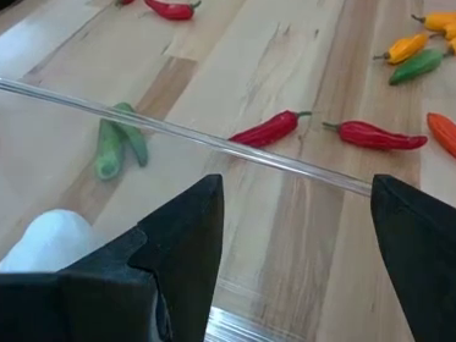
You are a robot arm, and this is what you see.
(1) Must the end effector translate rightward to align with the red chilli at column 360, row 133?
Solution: yes
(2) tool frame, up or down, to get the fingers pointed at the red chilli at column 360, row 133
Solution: down
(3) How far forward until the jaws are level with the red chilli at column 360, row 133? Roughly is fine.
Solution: around 15cm
